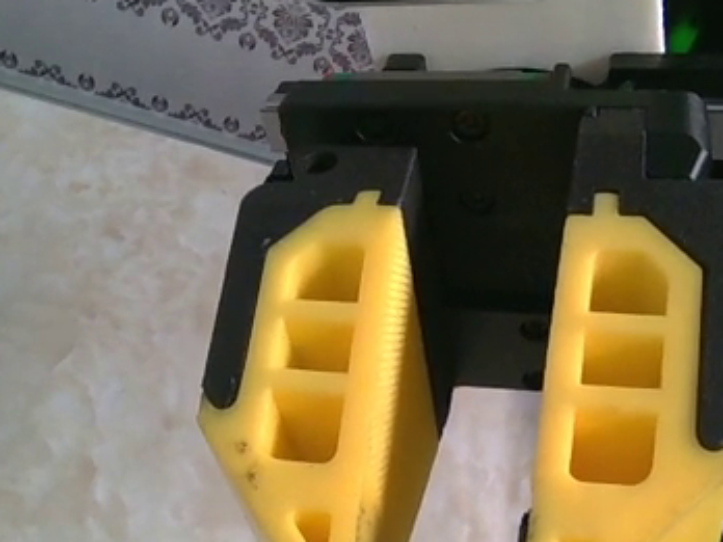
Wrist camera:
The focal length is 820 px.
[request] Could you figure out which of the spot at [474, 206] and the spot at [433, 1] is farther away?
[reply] spot at [474, 206]
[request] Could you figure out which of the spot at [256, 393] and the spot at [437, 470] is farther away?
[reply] spot at [437, 470]
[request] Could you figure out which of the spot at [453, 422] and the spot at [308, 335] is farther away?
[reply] spot at [453, 422]
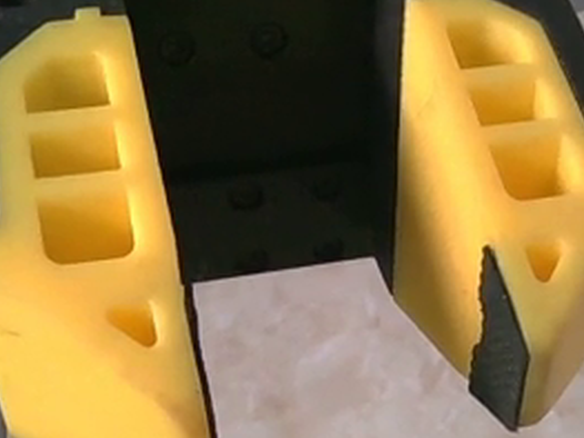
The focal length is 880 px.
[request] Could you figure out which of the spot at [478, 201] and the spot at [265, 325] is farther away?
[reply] spot at [265, 325]
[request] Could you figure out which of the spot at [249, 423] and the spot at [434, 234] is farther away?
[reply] spot at [249, 423]
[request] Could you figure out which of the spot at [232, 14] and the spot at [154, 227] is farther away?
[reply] spot at [232, 14]
